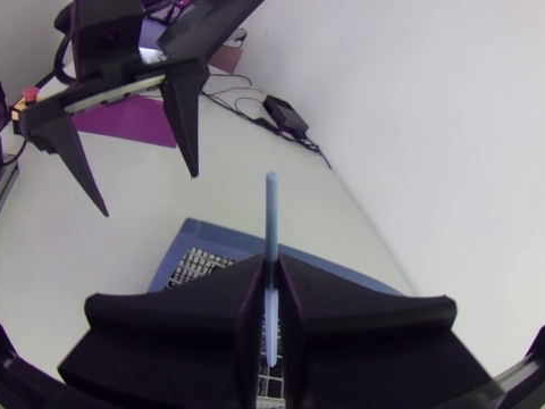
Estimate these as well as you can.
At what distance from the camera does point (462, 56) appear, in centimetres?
49.5 centimetres.
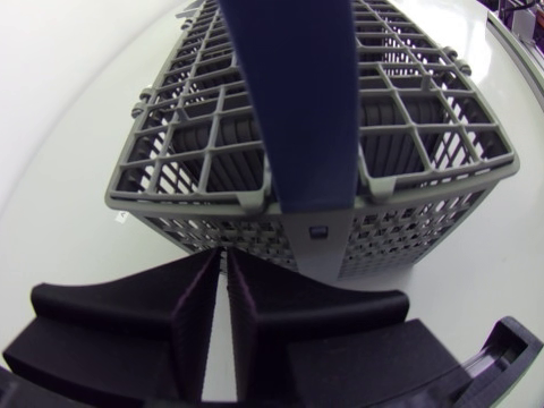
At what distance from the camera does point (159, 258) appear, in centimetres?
19.9 centimetres.
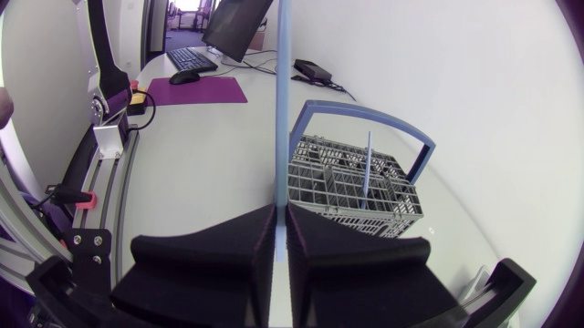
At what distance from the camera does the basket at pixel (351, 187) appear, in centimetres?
26.4 centimetres.
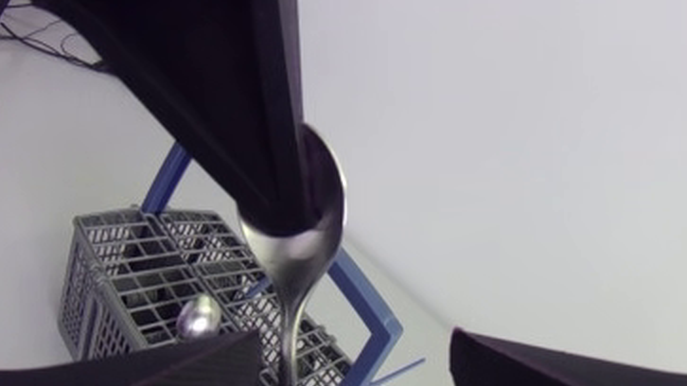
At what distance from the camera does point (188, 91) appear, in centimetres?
8.4 centimetres.
